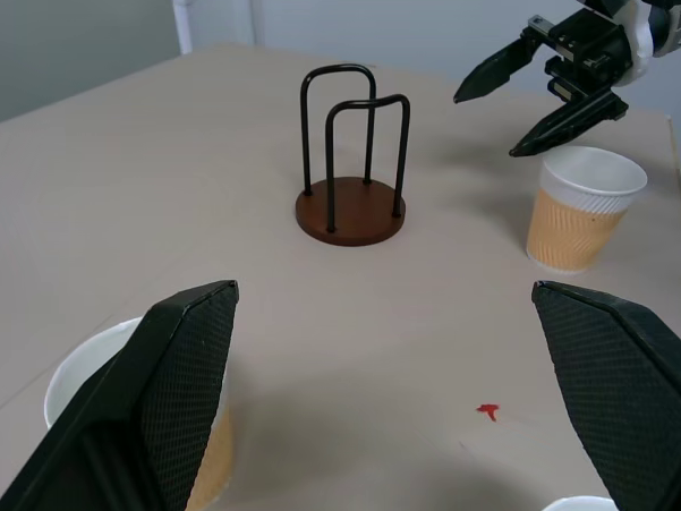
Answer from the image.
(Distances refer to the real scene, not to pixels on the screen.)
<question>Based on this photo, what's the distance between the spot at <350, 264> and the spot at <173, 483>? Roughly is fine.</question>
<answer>Looks like 30 centimeters.</answer>
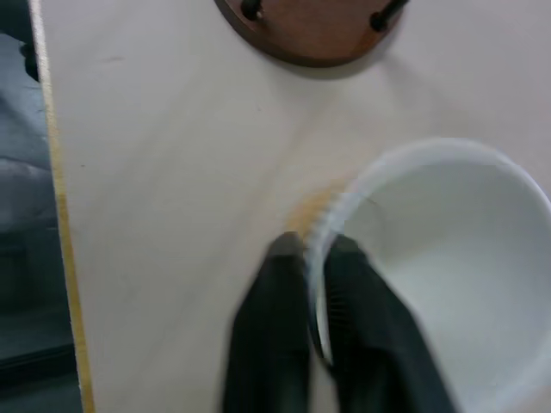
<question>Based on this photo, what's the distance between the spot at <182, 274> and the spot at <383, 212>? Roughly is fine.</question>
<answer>Looks like 9 centimeters.</answer>
